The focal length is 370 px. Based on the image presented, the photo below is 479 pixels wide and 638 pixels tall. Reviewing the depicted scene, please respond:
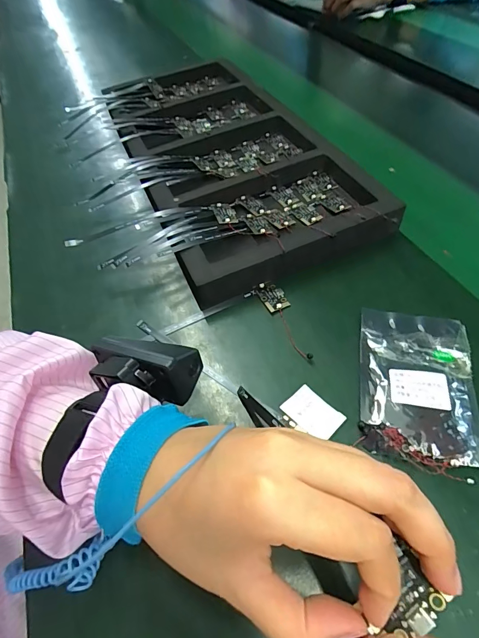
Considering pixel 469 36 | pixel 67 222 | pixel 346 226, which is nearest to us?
pixel 346 226

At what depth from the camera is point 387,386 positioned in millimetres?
275

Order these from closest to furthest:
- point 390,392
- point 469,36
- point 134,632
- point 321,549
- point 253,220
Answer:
point 321,549 → point 134,632 → point 390,392 → point 253,220 → point 469,36

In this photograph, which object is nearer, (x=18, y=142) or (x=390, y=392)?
(x=390, y=392)

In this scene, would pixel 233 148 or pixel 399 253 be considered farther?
pixel 233 148

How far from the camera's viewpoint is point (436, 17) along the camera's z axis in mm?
1064

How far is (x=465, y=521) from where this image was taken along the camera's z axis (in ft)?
0.732

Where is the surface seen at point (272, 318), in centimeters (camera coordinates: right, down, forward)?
(3.0, 0.0, 33.4)

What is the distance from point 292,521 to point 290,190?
37.5 centimetres

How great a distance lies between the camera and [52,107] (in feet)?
2.077

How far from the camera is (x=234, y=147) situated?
49.8 cm

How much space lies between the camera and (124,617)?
0.208 m

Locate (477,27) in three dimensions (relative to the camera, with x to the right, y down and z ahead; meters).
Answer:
(0.745, -0.915, 1.147)

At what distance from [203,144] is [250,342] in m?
0.304

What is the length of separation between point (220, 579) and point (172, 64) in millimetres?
1000

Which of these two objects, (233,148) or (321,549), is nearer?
(321,549)

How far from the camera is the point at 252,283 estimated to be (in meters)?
0.349

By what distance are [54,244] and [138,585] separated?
34.4 centimetres

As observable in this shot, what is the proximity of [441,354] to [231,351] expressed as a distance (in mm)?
170

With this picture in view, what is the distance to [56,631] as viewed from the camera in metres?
0.205

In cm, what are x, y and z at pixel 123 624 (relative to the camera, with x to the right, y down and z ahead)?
(-6.6, 17.3, 20.7)

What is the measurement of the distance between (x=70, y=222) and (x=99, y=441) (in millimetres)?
340

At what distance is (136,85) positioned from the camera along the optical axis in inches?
23.33
